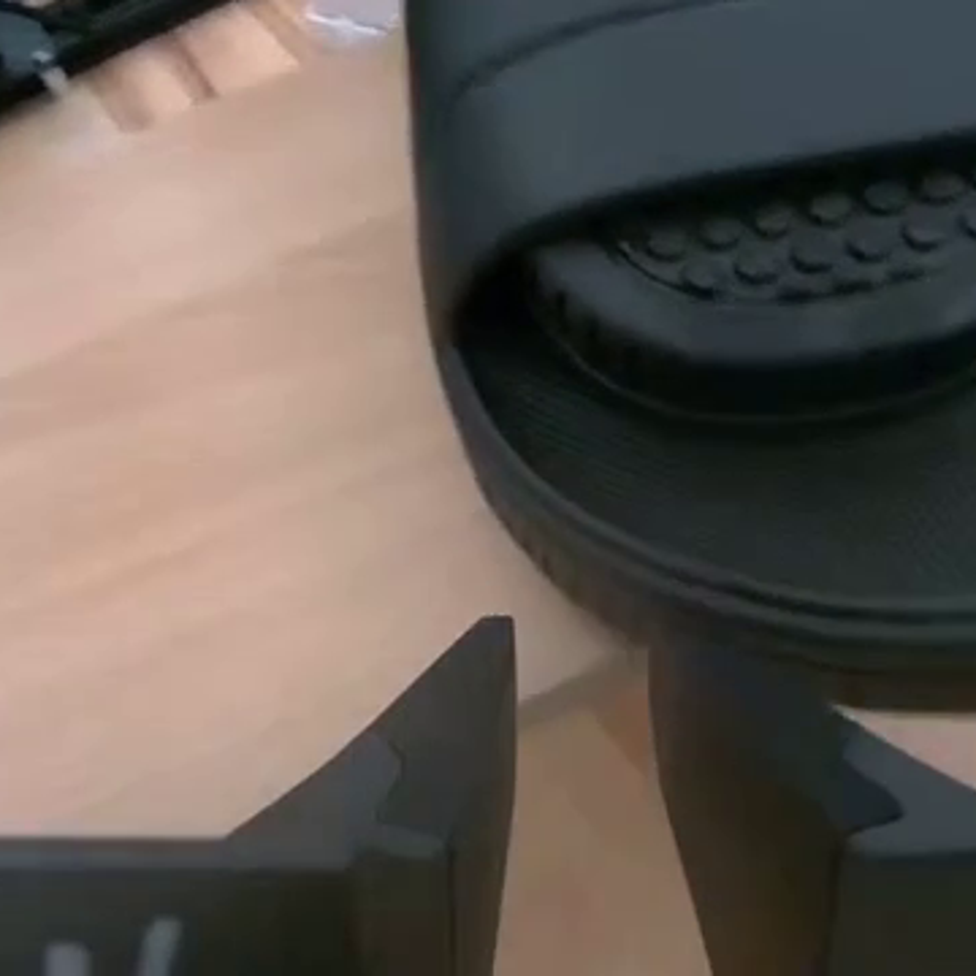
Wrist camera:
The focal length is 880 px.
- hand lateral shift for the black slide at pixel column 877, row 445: 38 mm to the right
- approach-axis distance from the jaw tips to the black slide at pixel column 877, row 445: 18 mm
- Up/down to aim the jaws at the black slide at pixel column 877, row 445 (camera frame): up
